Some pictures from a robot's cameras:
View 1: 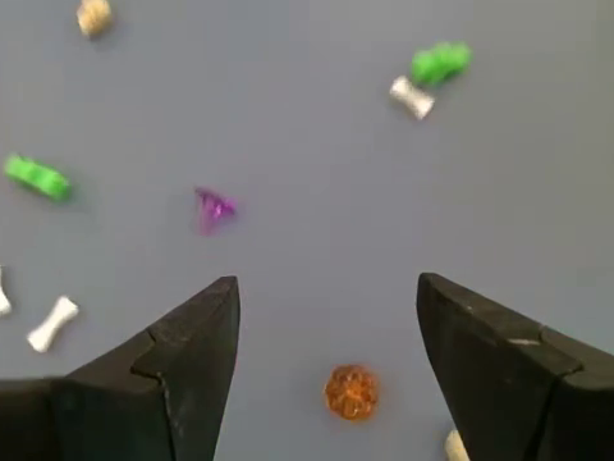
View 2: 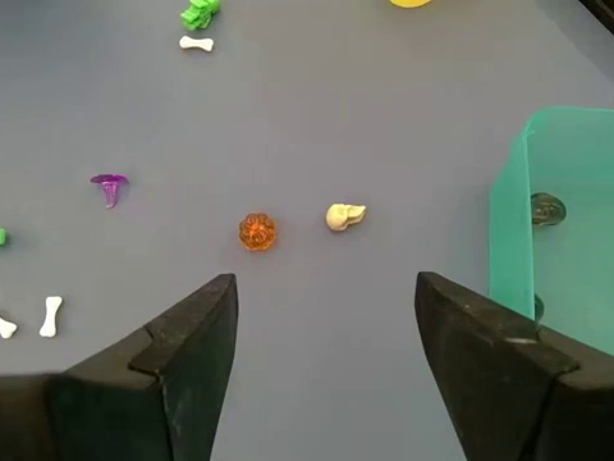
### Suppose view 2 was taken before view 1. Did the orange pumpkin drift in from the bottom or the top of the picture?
The top

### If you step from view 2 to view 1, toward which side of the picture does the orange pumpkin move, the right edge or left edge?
Right edge

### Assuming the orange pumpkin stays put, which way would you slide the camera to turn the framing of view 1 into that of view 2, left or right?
Right

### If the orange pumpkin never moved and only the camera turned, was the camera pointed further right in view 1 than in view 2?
No

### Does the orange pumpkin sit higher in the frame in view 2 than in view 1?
Yes

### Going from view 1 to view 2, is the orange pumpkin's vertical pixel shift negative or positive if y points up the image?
Positive

